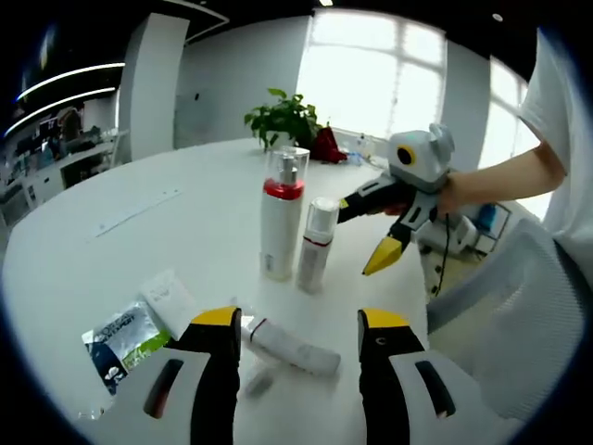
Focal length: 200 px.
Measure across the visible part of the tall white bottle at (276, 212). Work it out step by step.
True size ≈ 4.2 cm
Endpoints: (261, 210), (299, 215)
Size in the image = √((299 - 261)² + (215 - 210)²) = 38 px
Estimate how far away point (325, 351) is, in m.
0.152
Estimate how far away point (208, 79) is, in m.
2.314
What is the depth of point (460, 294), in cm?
19.3
